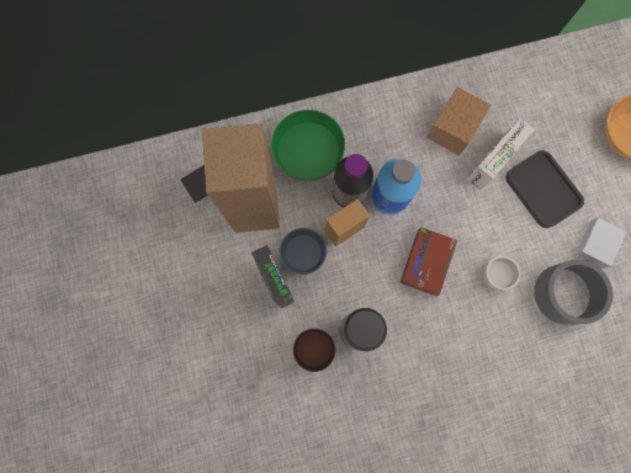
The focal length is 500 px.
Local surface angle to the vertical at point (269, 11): 0 degrees
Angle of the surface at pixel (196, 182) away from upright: 90 degrees
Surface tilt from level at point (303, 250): 0 degrees
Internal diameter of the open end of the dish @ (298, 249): 6.6 cm
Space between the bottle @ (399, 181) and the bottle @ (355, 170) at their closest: 0.6 cm
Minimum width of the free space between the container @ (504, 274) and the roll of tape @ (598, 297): 3.2 cm
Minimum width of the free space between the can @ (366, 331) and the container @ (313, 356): 1.3 cm
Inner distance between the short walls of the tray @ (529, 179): 9.9 cm
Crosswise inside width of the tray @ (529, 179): 7.0 cm
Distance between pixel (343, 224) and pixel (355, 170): 7.9 cm
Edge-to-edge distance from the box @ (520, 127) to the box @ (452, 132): 3.2 cm
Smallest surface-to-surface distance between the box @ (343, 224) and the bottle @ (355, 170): 0.6 cm
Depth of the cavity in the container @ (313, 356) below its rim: 7.5 cm
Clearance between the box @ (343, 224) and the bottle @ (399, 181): 3.3 cm
